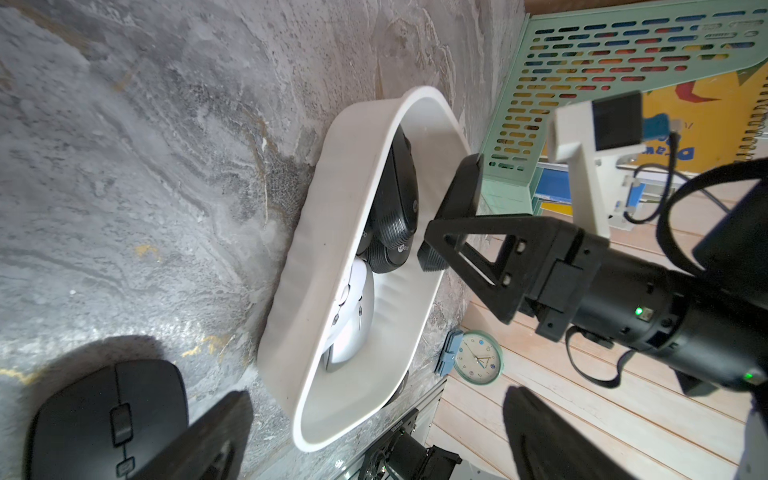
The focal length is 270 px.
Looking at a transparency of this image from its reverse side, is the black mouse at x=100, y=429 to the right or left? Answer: Right
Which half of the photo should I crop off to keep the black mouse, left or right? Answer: Right
